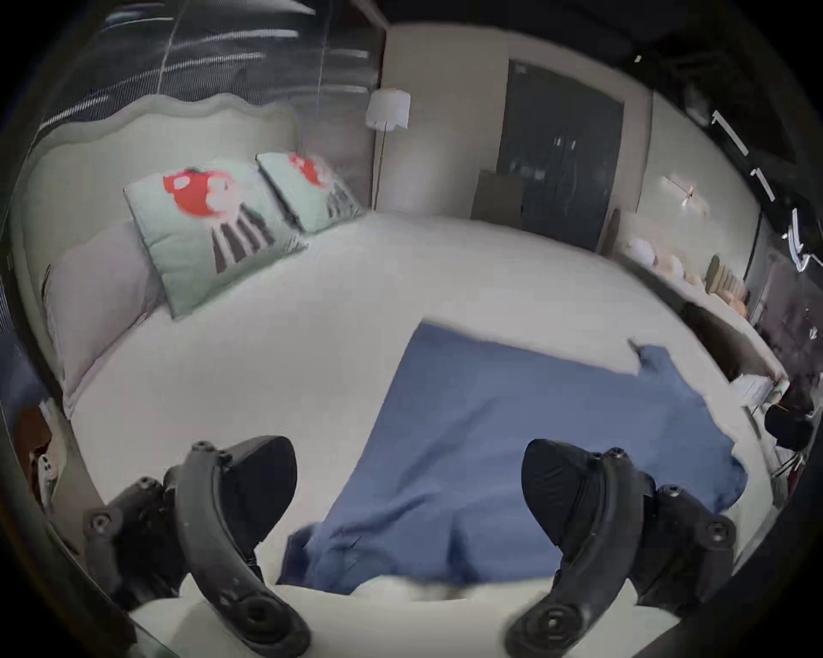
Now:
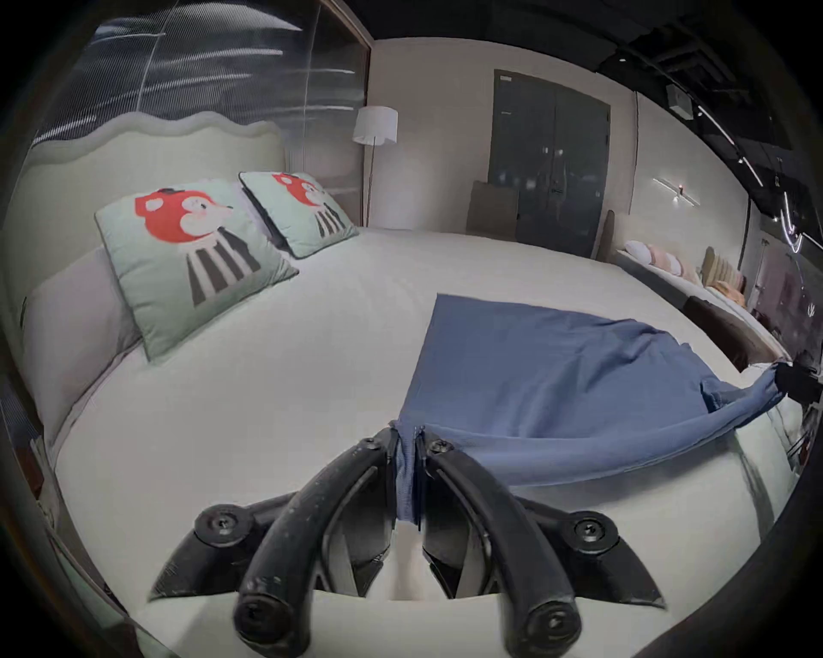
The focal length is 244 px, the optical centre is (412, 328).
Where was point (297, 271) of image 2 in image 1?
[307, 246]
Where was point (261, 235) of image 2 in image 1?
[275, 213]
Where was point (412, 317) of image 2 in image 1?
[404, 289]
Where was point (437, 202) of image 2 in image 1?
[446, 187]
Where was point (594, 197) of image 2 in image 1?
[602, 194]
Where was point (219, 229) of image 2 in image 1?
[240, 206]
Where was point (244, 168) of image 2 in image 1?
[260, 149]
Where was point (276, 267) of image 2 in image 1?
[288, 241]
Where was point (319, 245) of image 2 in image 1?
[327, 224]
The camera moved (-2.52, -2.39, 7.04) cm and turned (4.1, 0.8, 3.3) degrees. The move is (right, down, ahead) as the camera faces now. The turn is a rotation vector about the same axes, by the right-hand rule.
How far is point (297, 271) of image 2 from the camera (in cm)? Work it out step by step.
Same point in image 1: (307, 246)
Lens distortion: too large to triangulate
Depth ~ 59.4 cm
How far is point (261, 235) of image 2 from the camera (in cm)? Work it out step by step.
Same point in image 1: (275, 213)
Lens distortion: too large to triangulate
Depth ~ 49.4 cm
